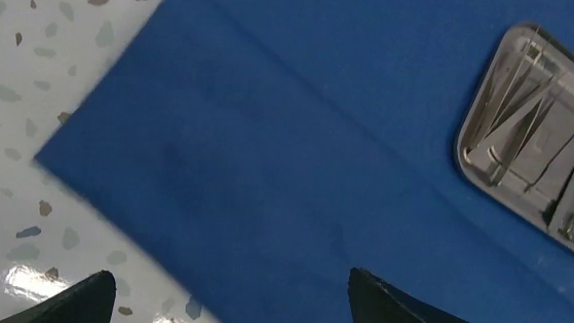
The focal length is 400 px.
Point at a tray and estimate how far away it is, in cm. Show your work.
Location: (525, 141)
Edges: (515, 26), (515, 212)
Size in pixels = 212 − 26 = 186 px
True size ≈ 17.4 cm
Distance from the camera = focal length × true size ÷ size in pixels = 400 × 17.4 ÷ 186 = 37.4 cm
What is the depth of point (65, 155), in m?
0.284
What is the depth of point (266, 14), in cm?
31.6
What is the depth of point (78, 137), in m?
0.286
